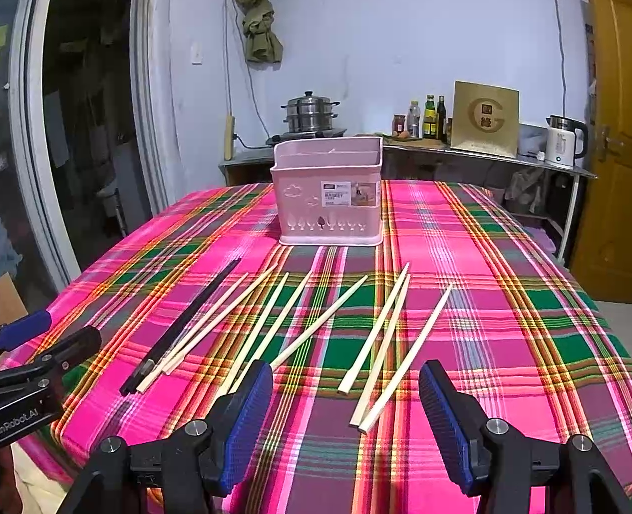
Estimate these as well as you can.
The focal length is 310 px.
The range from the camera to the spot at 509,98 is 96.7 centimetres.
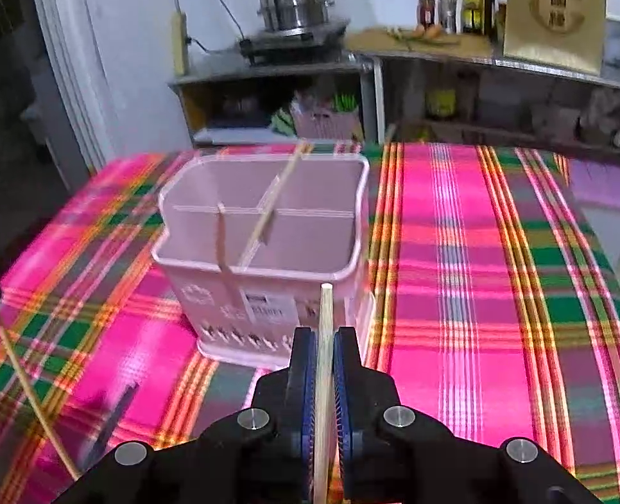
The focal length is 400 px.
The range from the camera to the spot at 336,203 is 30.8 centimetres.
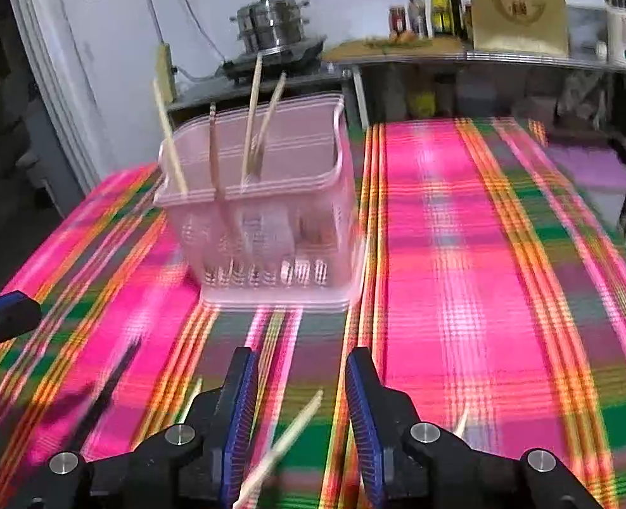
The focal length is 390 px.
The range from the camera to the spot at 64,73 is 98.0 centimetres.
